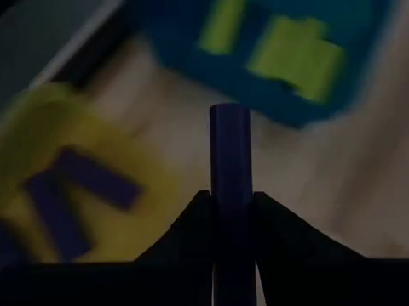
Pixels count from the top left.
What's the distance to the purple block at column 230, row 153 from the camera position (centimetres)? 9.1
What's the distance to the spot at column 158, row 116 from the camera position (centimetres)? 24.8
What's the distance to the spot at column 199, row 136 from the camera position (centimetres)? 24.5
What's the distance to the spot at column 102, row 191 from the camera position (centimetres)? 22.1
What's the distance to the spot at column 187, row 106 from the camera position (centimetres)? 25.1
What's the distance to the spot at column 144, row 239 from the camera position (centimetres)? 22.4
